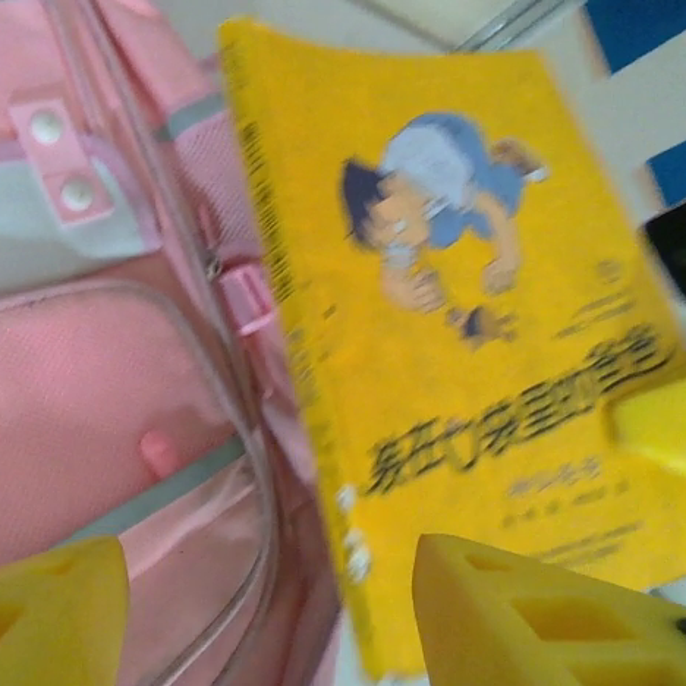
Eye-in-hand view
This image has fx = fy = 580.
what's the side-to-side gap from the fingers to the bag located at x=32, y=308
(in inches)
3.6 in to the left
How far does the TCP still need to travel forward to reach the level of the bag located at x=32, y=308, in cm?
roughly 14.0 cm
